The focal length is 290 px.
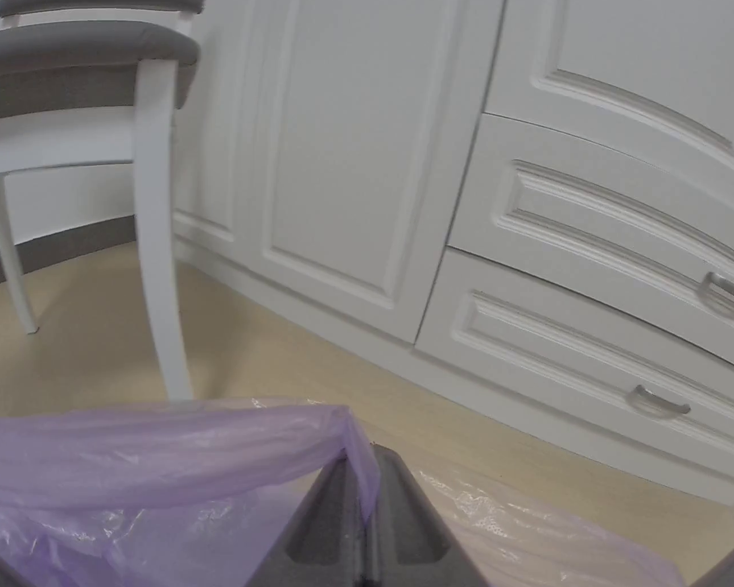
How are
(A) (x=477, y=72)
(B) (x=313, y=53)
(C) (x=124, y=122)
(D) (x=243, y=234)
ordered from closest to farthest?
(C) (x=124, y=122)
(A) (x=477, y=72)
(B) (x=313, y=53)
(D) (x=243, y=234)

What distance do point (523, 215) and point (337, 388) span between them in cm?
38.7

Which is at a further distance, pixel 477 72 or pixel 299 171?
pixel 299 171

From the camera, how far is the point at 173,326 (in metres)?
0.230

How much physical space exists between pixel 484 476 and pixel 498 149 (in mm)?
444

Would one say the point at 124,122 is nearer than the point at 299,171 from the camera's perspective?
Yes

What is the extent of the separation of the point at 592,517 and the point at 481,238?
17.64 inches

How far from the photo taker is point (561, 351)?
0.373 meters

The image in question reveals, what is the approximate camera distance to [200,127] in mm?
573

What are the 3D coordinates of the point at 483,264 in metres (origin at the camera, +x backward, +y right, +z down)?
(-0.392, 0.162, -0.040)

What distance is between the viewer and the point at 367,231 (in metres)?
0.463

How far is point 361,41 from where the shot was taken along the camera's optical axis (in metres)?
0.359

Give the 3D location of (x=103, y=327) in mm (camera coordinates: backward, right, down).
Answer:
(-473, -541, 68)

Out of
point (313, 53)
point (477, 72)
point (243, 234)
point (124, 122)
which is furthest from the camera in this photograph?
point (243, 234)

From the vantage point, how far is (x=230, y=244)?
63.7cm

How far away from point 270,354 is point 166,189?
39.4 centimetres

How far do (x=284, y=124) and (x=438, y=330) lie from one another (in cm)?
44.2

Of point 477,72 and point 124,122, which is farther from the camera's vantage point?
point 477,72

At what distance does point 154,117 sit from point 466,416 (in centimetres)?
55.8

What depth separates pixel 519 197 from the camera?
33.9cm

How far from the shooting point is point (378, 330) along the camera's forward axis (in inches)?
20.57

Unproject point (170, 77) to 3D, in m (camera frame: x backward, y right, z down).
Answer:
(-0.148, -0.131, -0.147)

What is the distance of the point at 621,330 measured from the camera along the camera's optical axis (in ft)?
1.059
